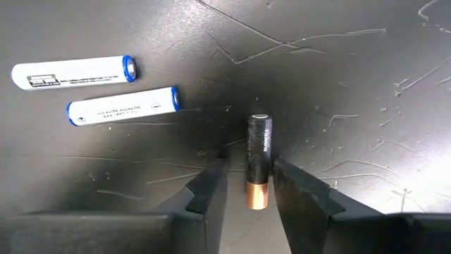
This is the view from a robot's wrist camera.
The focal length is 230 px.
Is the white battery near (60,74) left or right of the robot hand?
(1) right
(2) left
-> 2
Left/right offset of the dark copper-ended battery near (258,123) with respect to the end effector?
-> 0.4 centimeters to the right
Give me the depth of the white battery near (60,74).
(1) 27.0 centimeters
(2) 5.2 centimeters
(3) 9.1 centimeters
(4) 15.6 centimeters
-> 3
